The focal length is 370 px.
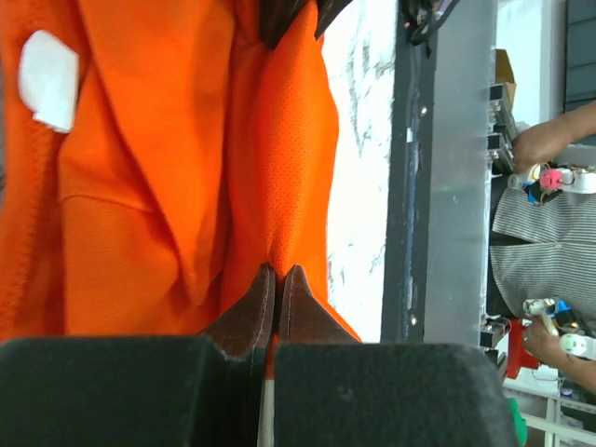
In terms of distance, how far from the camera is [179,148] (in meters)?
0.140

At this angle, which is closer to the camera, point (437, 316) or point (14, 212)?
point (14, 212)

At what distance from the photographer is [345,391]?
30mm

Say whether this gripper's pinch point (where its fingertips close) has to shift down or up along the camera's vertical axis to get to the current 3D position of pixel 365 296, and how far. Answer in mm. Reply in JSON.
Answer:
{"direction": "down", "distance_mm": 41}

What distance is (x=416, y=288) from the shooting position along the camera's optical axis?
1.383 feet

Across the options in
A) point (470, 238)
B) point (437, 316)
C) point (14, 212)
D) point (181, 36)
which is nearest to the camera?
point (14, 212)

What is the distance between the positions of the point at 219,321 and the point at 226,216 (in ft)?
0.252

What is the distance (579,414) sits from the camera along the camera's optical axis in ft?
6.583

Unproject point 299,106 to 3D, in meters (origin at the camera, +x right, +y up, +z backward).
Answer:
(0.000, 0.047, -0.140)

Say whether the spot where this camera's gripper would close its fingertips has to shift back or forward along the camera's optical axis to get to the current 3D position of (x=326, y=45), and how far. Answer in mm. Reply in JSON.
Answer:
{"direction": "forward", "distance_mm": 109}

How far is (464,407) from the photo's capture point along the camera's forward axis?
0.096ft

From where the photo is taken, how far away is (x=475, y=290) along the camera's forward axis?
713 millimetres

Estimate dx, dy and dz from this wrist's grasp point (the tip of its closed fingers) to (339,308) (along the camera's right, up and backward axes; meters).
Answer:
(0.036, -0.043, -0.131)

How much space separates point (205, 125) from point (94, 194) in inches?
2.09

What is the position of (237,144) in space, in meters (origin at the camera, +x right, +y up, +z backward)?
(-0.027, 0.036, -0.158)

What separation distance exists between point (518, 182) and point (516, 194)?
0.179 feet

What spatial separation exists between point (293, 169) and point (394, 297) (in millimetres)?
271

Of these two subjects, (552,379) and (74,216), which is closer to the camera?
(74,216)

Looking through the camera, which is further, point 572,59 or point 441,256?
point 572,59

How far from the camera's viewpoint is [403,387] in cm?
3.0

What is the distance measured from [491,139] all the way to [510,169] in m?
0.206

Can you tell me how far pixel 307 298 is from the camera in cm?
10.5

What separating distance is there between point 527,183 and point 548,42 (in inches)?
63.77

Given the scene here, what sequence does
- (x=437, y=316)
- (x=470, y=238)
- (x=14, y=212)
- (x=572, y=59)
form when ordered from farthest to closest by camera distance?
1. (x=572, y=59)
2. (x=470, y=238)
3. (x=437, y=316)
4. (x=14, y=212)

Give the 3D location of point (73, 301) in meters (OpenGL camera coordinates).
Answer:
(-0.075, -0.024, -0.119)

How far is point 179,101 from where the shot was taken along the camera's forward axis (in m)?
0.142

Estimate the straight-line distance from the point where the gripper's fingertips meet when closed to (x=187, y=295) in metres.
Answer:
0.040
